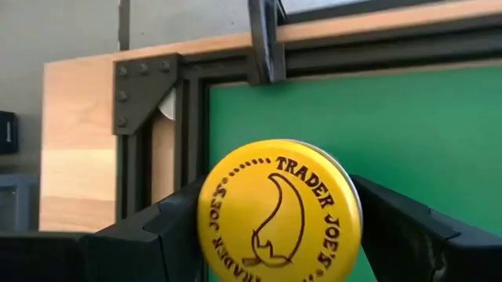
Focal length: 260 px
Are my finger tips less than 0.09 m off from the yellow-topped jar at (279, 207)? Yep.
